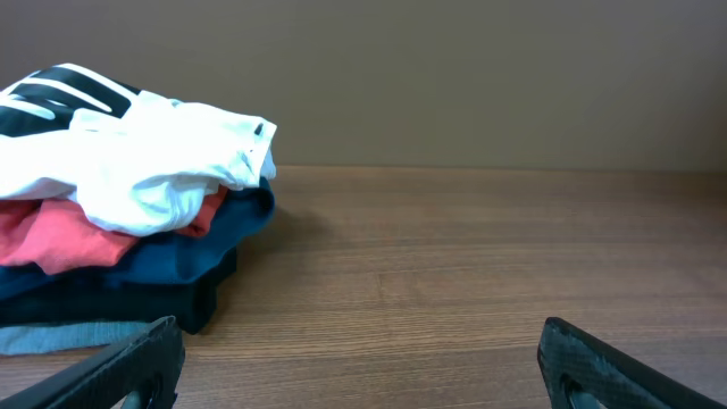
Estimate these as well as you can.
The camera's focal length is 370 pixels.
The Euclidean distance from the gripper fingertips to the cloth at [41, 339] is 12 inches.
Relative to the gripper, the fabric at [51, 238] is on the left.
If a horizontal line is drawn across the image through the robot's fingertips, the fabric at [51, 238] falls above it.
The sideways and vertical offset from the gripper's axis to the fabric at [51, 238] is 8 inches to the left and 2 inches down.
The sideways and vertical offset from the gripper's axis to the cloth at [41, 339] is 9 inches to the left and 5 inches down.
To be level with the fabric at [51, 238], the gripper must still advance 5 inches.
